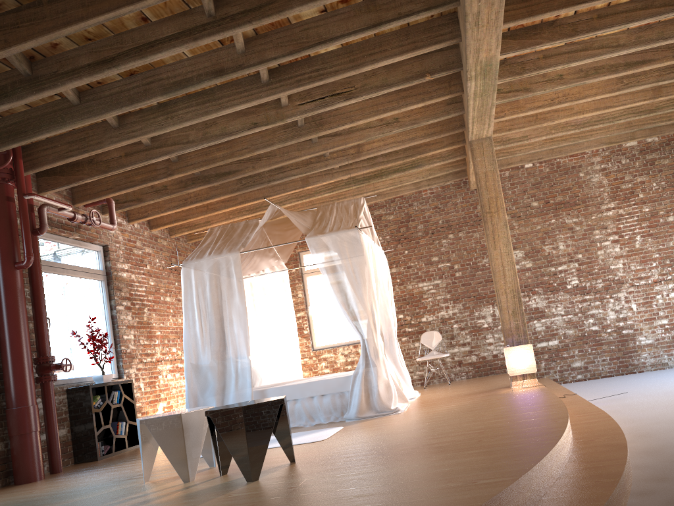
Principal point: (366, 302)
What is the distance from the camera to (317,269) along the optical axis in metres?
10.4

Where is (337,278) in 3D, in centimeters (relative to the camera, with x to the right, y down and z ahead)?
(-33, -29, 667)

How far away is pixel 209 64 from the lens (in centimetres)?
506

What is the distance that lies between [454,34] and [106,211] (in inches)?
201

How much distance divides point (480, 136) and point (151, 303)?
5246 millimetres

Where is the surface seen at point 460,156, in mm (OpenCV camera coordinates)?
(1411, -2204, 8725)

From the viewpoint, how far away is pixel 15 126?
17.7 feet

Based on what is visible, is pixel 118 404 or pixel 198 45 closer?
pixel 198 45

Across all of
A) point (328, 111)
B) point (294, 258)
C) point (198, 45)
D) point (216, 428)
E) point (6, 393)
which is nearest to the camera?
point (216, 428)

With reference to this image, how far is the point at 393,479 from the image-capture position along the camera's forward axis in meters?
3.15

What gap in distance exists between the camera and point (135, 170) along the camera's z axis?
23.3 feet

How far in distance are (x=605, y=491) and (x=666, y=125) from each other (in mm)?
8310

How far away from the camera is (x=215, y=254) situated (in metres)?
6.90

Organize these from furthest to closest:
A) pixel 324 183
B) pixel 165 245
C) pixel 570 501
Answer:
1. pixel 165 245
2. pixel 324 183
3. pixel 570 501

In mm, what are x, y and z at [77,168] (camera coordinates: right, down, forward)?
(-3264, -1525, 6569)

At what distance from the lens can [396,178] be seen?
948 centimetres

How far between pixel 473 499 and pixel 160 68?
4.56 m

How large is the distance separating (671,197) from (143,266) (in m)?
8.28

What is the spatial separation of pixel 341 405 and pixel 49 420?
3010mm

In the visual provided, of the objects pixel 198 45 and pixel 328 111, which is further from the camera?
pixel 328 111

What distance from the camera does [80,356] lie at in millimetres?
7031

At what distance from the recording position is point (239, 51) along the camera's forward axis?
496 cm

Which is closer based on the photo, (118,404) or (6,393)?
(6,393)
